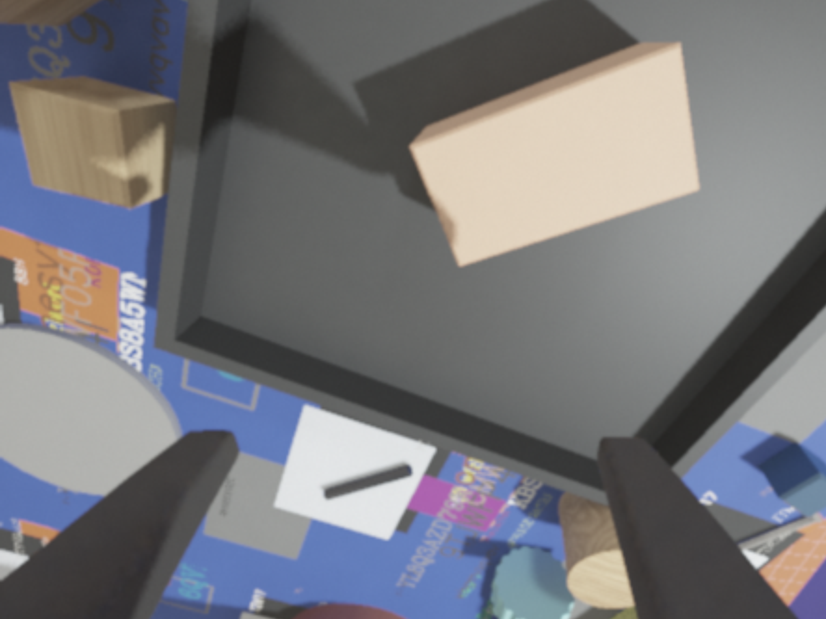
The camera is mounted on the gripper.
**Find the offset of the hex key from the fingertip point, expressed in the gripper frame.**
Right by 15.2 cm, down by 14.0 cm and forward by 8.1 cm.

**Say how far the tool tip is from the tray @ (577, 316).**
10.0 cm.

**Say the depth of the coaster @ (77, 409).**
20.1 cm.

